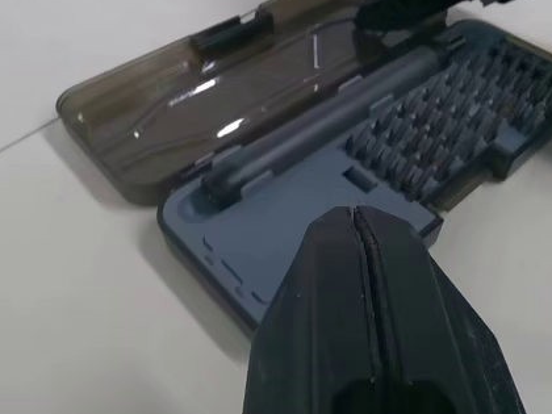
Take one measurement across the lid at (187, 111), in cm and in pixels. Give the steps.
Physical span ~ 16.3 cm
Edges: (91, 155), (360, 35)
Apparent span = sqrt((360 - 91)**2 + (155 - 35)**2) = 295 px
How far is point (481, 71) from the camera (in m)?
0.257
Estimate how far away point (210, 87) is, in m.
0.276
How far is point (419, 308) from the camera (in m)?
0.065
